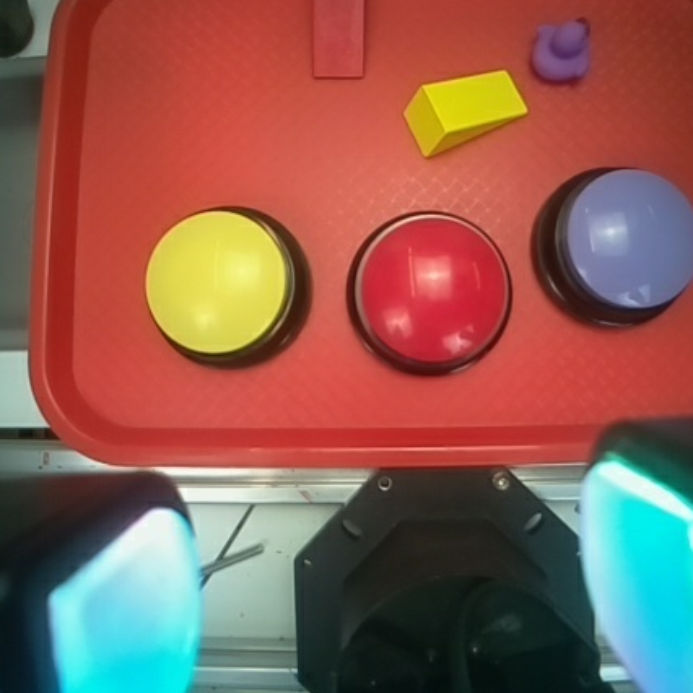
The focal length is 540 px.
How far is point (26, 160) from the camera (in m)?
0.300
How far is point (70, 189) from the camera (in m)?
0.291
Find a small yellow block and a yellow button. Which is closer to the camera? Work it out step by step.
Small yellow block: pixel (467, 109), depth ≈ 28.4 cm
Yellow button: pixel (223, 285), depth ≈ 25.7 cm
Depths: 25.7 < 28.4
Closer to the camera: yellow button
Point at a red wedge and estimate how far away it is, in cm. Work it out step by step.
Location: (340, 20)
Edge pixels: (313, 22), (363, 22)
Span in pixels = 363 - 313 = 50 px
Physical span ≈ 2.9 cm
Depth = focal length * physical span / span in pixels = 540 * 2.9 / 50 = 31.3 cm
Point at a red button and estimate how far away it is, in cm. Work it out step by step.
Location: (430, 292)
Edge pixels: (430, 213), (430, 374)
Span in pixels = 374 - 213 = 161 px
Physical span ≈ 8.1 cm
Depth = focal length * physical span / span in pixels = 540 * 8.1 / 161 = 27.2 cm
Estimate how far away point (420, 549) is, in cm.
22.8
